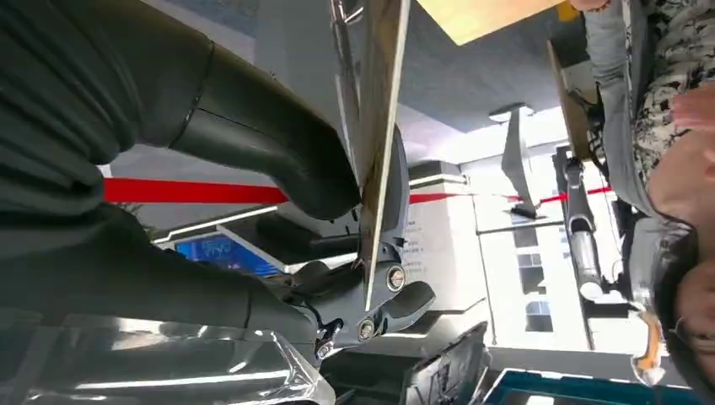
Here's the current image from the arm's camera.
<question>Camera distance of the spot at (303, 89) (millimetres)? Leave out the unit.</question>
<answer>1040</answer>
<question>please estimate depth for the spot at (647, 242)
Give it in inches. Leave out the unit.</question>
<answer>54.1</answer>
